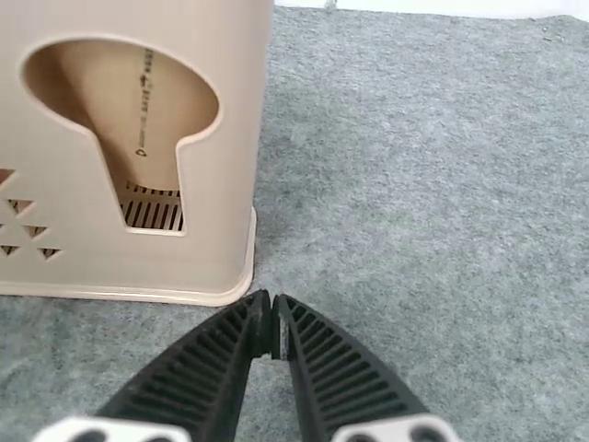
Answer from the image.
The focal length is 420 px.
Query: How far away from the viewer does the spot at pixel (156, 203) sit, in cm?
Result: About 14.6 centimetres.
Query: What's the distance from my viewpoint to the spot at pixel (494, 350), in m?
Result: About 0.186 metres.
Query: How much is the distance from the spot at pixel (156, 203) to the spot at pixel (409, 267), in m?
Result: About 0.124 metres.
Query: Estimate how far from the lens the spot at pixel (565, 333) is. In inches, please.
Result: About 7.7 inches.
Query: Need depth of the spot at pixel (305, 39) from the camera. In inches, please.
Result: About 12.0 inches.
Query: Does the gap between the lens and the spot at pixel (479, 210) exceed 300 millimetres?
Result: No.
